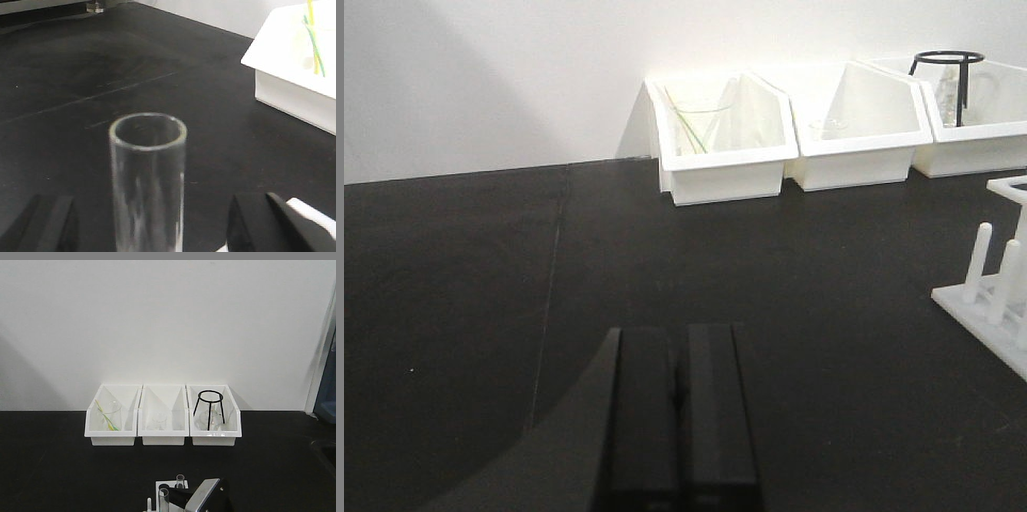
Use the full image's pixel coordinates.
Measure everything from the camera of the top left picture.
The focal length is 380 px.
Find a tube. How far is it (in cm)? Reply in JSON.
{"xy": [146, 170], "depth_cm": 10.8}
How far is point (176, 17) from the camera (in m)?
0.932
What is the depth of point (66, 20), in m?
0.916
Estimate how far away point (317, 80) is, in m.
0.414
